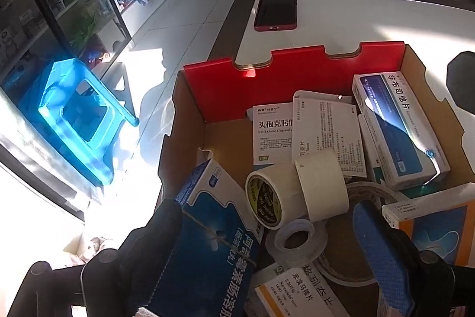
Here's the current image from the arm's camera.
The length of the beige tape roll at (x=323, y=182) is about 0.049 m.
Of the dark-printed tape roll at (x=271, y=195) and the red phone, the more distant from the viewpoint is the red phone.
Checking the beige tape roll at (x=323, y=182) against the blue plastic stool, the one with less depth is the beige tape roll.
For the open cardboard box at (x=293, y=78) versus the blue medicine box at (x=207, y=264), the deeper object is the open cardboard box.
